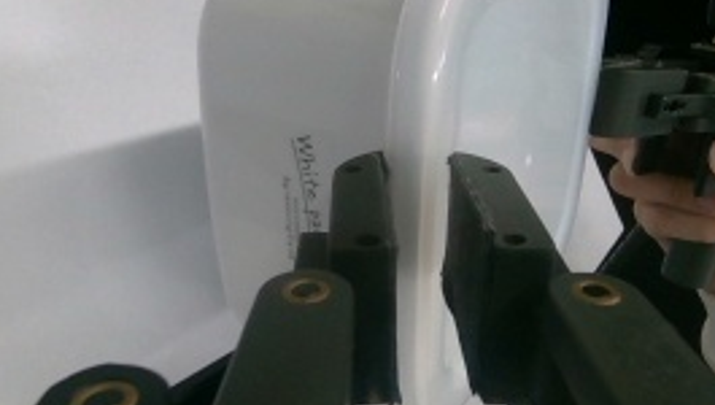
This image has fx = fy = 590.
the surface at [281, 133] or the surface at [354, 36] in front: surface at [354, 36]
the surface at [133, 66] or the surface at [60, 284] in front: surface at [60, 284]
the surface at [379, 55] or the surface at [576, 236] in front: surface at [379, 55]
